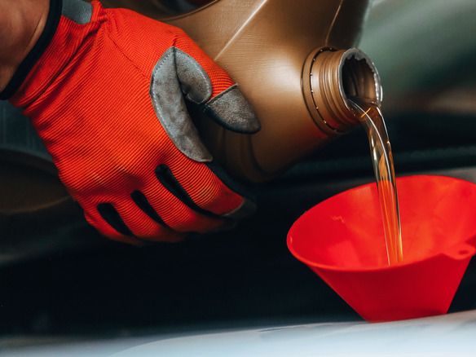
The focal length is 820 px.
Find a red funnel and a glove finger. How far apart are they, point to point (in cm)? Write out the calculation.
Red funnel: at (424, 244), depth ≈ 55.2 cm
Glove finger: at (213, 90), depth ≈ 50.5 cm
Difference across the image ≈ 16.8 cm
Depth difference = 55.2 - 50.5 = 4.7 cm
Distance = √(difference across the image² + depth difference²) = √(16.8² + 4.7²) = 17.4 cm
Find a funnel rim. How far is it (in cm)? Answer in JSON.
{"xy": [406, 262], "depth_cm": 42.8}
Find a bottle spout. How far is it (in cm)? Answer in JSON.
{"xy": [338, 86], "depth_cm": 50.4}
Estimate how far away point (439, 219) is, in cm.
53.8
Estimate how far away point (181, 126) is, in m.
0.52
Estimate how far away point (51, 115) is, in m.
0.51
